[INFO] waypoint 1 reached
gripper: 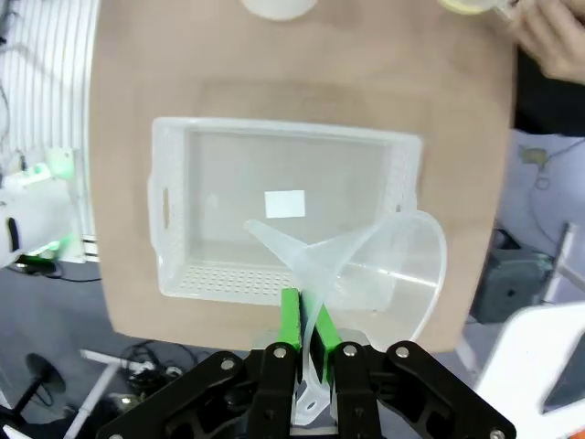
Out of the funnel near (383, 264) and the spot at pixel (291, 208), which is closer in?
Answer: The funnel near (383, 264)
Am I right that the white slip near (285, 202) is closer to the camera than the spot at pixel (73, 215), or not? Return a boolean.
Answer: True
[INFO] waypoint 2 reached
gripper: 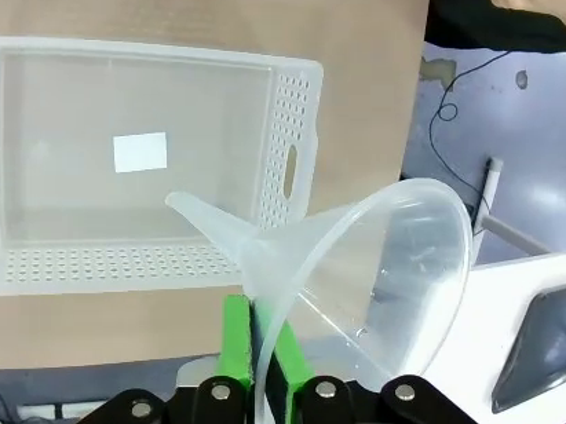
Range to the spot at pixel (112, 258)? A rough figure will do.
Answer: 46 cm
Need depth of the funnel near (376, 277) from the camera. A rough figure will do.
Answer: 19 cm
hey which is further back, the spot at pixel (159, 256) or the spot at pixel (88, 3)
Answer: The spot at pixel (159, 256)
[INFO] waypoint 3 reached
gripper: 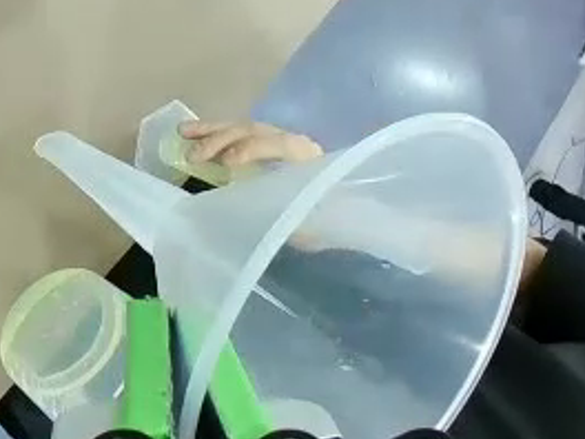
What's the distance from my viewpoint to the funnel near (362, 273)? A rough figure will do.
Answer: 20 cm
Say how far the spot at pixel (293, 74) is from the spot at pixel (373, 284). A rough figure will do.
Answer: 190 cm
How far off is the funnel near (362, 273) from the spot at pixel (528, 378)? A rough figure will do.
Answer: 43 cm
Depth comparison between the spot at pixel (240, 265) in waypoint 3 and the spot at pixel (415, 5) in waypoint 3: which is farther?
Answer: The spot at pixel (415, 5) in waypoint 3
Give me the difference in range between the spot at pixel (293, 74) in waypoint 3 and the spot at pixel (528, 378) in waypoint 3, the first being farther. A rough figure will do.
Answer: 148 cm
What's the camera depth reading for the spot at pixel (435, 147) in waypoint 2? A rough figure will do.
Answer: 182 cm
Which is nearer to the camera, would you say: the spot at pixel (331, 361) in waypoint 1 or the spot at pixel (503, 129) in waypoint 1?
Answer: The spot at pixel (331, 361) in waypoint 1
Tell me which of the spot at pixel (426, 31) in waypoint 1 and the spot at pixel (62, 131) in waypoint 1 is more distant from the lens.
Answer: The spot at pixel (62, 131) in waypoint 1
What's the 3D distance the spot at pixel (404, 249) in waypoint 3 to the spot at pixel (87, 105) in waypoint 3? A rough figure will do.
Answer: 47 cm
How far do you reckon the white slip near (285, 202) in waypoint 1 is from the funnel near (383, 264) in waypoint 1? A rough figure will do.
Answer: 26 cm
